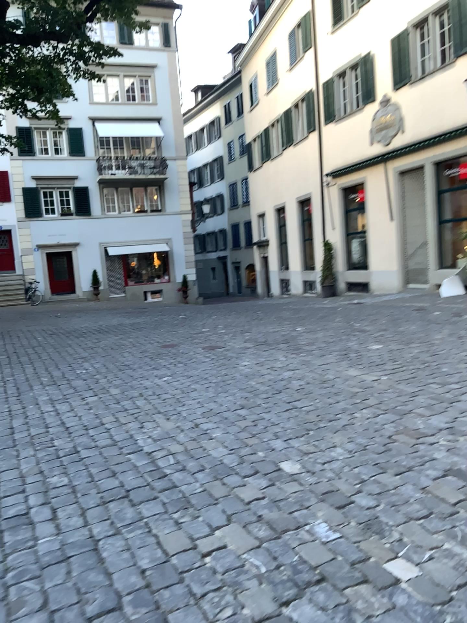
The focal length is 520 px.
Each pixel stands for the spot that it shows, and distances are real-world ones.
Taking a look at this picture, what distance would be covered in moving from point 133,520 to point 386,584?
1.21 metres

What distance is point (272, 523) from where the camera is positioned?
244 centimetres

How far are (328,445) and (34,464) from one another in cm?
189

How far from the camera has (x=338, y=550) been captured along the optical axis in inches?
86.3

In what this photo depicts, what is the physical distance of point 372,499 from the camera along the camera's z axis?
2.61 m

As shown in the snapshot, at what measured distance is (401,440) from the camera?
334 centimetres

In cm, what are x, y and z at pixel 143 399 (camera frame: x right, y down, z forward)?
(-79, 84, 463)

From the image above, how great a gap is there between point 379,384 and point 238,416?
4.70 ft

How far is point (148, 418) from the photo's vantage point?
13.4 ft

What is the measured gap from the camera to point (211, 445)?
3.46 metres

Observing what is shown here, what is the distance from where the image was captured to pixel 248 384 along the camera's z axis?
196 inches

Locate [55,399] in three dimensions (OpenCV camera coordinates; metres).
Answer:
(-1.61, 0.86, 4.72)

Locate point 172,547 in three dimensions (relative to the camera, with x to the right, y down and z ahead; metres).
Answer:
(-0.26, 1.07, 2.29)

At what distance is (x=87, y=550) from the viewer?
7.61 feet

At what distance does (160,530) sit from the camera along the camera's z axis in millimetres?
2439

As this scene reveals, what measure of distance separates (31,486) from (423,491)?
7.12 feet

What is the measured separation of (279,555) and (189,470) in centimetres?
101
